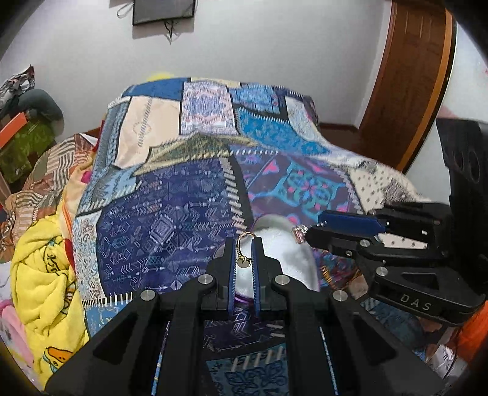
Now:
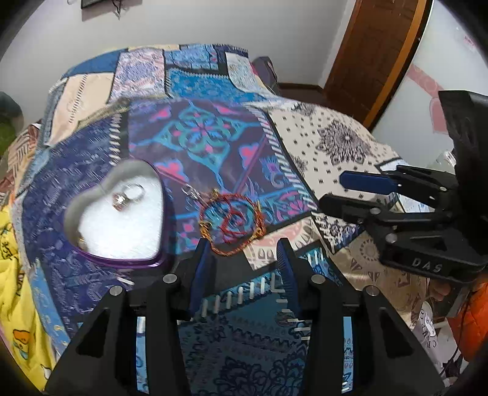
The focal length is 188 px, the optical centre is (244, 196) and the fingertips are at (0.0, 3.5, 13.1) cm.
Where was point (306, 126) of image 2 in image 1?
[372, 184]
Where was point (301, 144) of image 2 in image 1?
[372, 201]
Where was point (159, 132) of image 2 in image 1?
[275, 187]
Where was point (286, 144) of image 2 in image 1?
[363, 202]
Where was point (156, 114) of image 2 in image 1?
[266, 167]
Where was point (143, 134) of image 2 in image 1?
[259, 185]
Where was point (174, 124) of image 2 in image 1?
[286, 180]
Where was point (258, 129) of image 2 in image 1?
[345, 189]
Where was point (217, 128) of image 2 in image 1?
[319, 188]
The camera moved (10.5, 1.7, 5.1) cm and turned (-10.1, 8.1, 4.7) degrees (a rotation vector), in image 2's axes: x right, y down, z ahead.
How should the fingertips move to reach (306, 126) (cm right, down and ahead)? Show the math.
Match in image 1: (372, 184)
Lens distortion: too large to triangulate
Depth ≈ 28.7 cm
Right of the camera ≈ 10.3 cm
Down from the camera ≈ -11.7 cm
Offset = (right, down, depth) - fingertips = (10.3, -11.7, 28.7) - (0.0, 3.5, 13.1) = (10.3, -15.2, 15.6) cm
Would the fingertips close on that exact spot? no
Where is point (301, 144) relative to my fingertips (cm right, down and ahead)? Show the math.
Match in image 1: (372, 201)
Lens distortion: too large to triangulate
Depth ≈ 25.9 cm
Right of the camera ≈ 8.3 cm
Down from the camera ≈ -7.6 cm
Offset = (right, down, depth) - fingertips = (8.3, -7.6, 25.9) - (0.0, 3.5, 13.1) = (8.3, -11.1, 12.8) cm
Would the fingertips close on that exact spot? no
